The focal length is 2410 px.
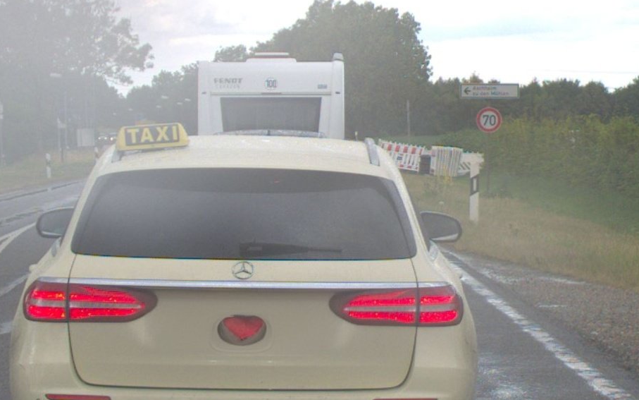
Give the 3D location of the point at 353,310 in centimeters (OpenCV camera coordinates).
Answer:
(12, 39, 867)

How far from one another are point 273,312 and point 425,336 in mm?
555

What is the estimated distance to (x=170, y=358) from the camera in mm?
8648

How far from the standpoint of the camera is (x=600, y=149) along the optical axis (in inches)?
2376

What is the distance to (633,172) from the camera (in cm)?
5381

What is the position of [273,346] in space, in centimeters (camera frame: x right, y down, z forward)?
(-17, 52, 871)

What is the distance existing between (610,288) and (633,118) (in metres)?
31.3

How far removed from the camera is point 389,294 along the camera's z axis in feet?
28.5

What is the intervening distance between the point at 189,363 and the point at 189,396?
0.12 m

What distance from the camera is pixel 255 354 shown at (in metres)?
8.69

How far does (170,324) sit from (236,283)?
28cm

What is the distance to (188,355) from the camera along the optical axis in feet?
28.5

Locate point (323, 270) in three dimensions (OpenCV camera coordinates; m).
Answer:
(0.01, 0.25, 8.71)

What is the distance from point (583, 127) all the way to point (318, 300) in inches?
2223

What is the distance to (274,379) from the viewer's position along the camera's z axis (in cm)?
867

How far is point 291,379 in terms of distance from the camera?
866 centimetres

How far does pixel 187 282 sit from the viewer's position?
8687 mm

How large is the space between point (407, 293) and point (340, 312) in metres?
0.25
